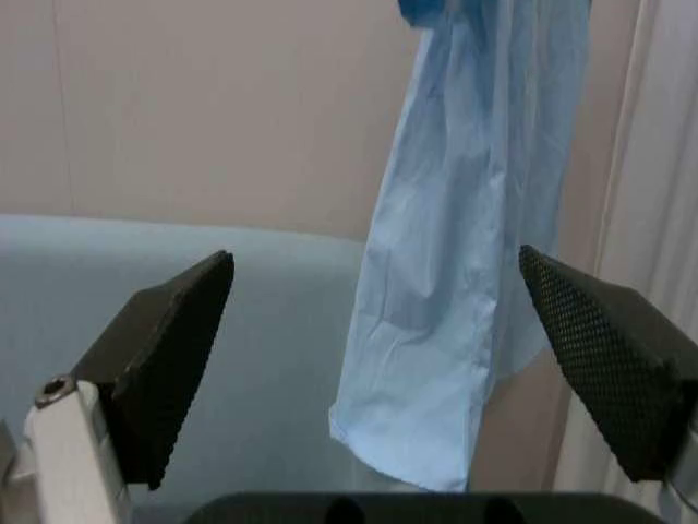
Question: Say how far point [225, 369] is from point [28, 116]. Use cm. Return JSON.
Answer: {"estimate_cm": 48.8}

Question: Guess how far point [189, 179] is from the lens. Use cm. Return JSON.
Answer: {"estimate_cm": 67.2}

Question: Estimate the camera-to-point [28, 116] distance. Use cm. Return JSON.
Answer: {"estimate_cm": 62.8}

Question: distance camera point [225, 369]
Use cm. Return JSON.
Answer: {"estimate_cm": 62.6}

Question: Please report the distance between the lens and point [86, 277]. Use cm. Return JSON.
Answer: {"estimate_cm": 59.3}

